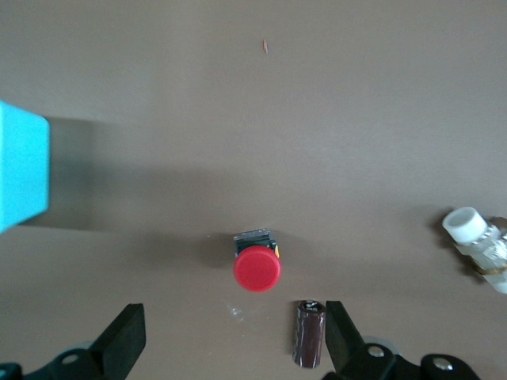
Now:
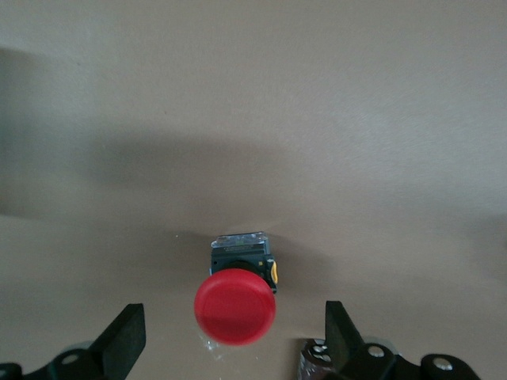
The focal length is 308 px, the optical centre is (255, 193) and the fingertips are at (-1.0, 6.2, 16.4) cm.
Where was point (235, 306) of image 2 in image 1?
[257, 266]
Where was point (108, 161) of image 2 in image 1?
[159, 188]
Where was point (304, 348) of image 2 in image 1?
[300, 305]
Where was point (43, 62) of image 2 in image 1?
[116, 128]
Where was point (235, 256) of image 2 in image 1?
[251, 242]
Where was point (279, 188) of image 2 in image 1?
[274, 199]
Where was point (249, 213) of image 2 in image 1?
[256, 216]
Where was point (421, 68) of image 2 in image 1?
[358, 116]
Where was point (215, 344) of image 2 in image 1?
[238, 310]
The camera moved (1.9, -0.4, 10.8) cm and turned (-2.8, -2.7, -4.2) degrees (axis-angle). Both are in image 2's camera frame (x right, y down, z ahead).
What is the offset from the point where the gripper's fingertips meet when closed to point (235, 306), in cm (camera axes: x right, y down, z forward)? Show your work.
In image 1: (257, 266)
Lens distortion: small
Without the rotation = (257, 266) rotated by (2.8, 2.7, 4.2) degrees = (267, 251)
Parallax in y = 251 - 306 = -55 px
Pixels from centre = 251 - 193 = 58 px
Depth = (focal length * move down - pixels from centre * move ahead) / parallax = (308 * (-0.4) - 58 * 10.8) / (-55) = (-123.2 - 626.4) / (-55) = -749.6 / (-55) = 13.6 cm
Right of the camera = (x - centre x) * depth / focal length = (235 - 255) * 13.6 / 308 = -0.9 cm
Down from the camera = (y - centre y) * depth / focal length = (306 - 193) * 13.6 / 308 = 5.0 cm
Offset = (right, down, depth) - fingertips = (-0.9, 5.0, 13.6) - (-1.0, 6.2, 16.4) = (0.1, -1.2, -2.8) cm
Between the fingers? maybe
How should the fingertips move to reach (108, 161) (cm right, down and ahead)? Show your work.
In image 1: (159, 188)
Lens distortion: small
Without the rotation = (159, 188) rotated by (2.8, 2.7, 4.2) degrees = (176, 167)
Parallax in x = 176 - 108 = 68 px
Pixels from centre = 176 - 255 = -79 px
Depth = (focal length * move right - pixels from centre * move ahead) / parallax = (308 * 1.9 - (-79) * 10.8) / 68 = (585.2 - (-853.2)) / 68 = 1438.4 / 68 = 21.2 cm
Right of the camera: about -10.3 cm
Down from the camera: about -2.2 cm
Offset = (right, down, depth) - fingertips = (-10.3, -2.2, 21.2) - (-1.0, 6.2, 16.4) = (-9.3, -8.4, 4.8) cm
Between the fingers? no
